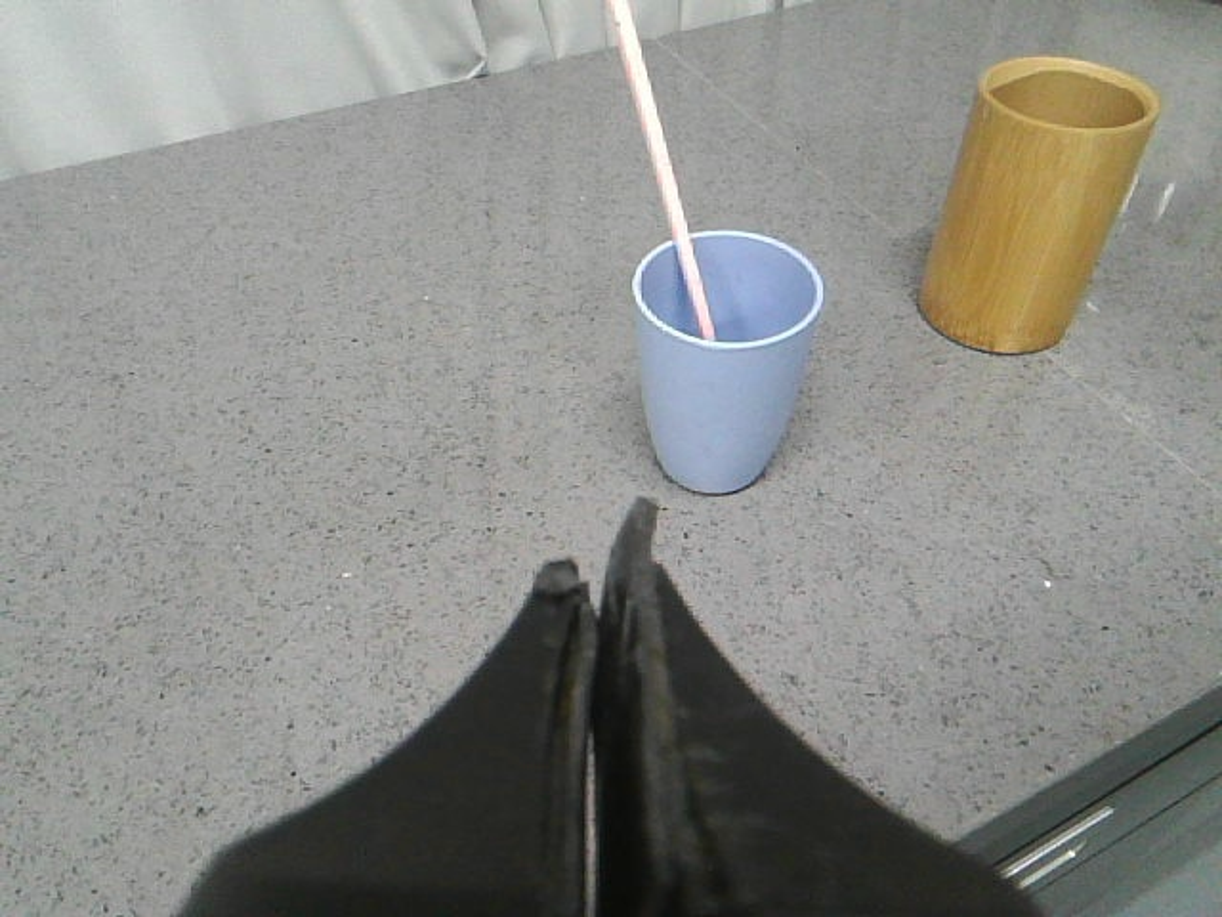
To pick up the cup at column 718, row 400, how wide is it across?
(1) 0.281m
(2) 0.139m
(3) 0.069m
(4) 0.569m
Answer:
(3) 0.069m
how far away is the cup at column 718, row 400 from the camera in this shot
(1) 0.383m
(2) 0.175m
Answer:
(1) 0.383m
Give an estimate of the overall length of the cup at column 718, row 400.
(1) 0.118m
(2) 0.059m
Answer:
(1) 0.118m
